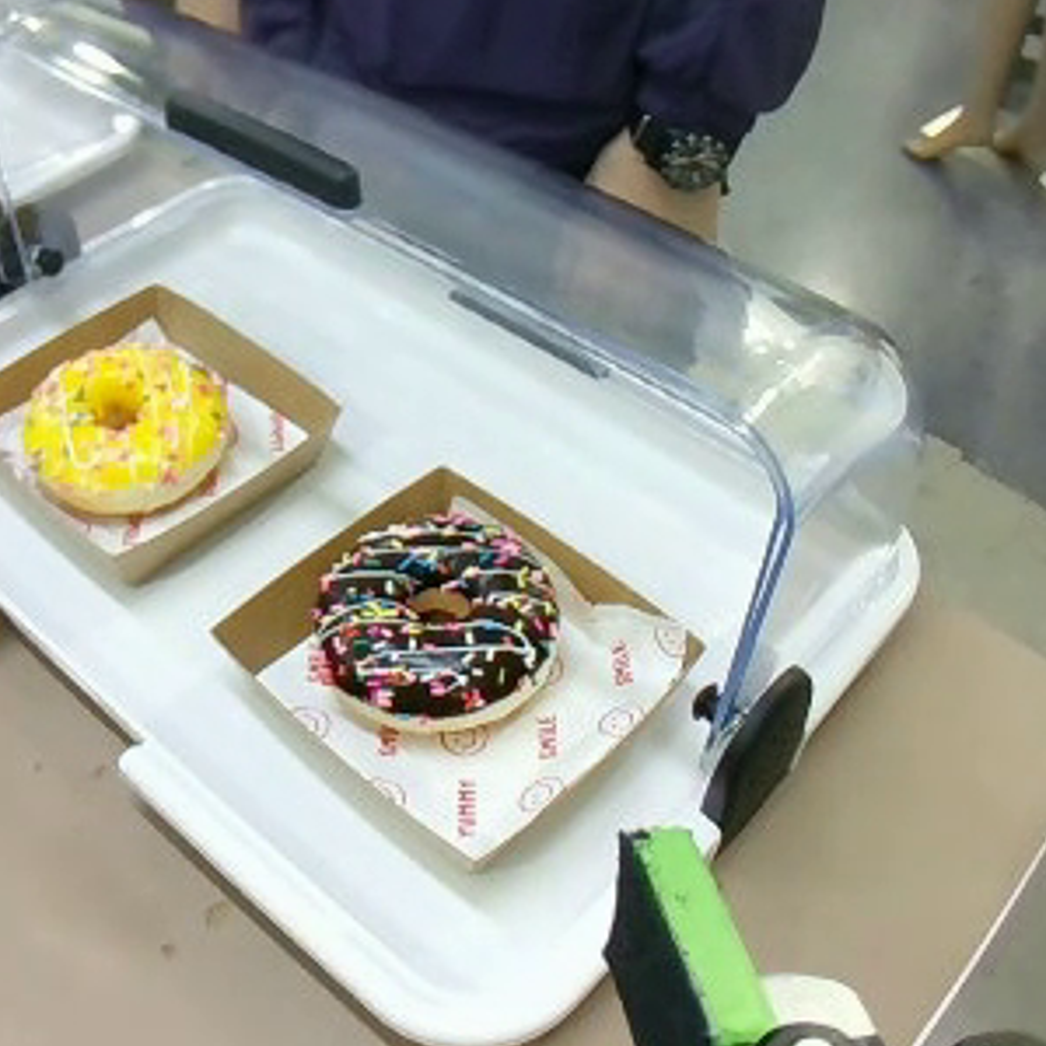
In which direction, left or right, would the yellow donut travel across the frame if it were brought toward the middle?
Right

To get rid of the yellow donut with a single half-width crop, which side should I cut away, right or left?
Left

